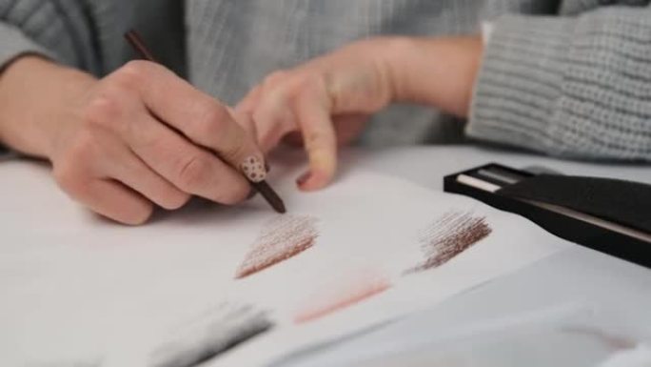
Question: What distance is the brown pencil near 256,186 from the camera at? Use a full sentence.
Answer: Along the camera's viewing axis, the brown pencil near 256,186 is 65.5 centimeters out.

